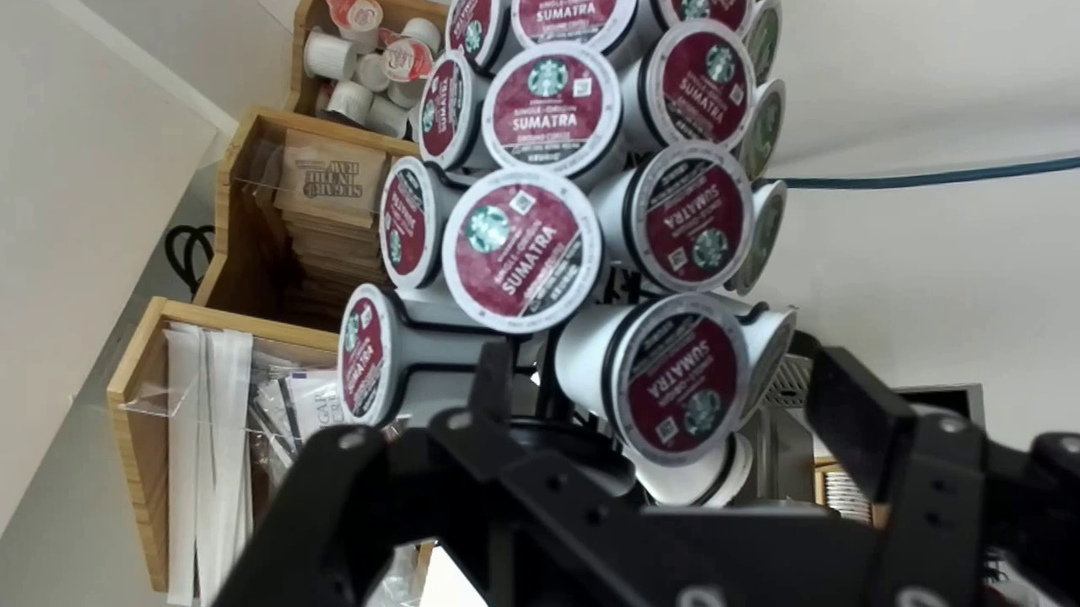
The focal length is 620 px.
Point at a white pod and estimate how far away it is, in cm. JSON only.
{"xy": [650, 357], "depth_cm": 17.0}
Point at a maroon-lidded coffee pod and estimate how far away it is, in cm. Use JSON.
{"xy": [688, 83], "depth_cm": 19.6}
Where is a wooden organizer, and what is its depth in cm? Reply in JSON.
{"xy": [290, 342], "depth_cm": 33.1}
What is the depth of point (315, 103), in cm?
47.8
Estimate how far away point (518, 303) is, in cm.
17.7
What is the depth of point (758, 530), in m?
0.09
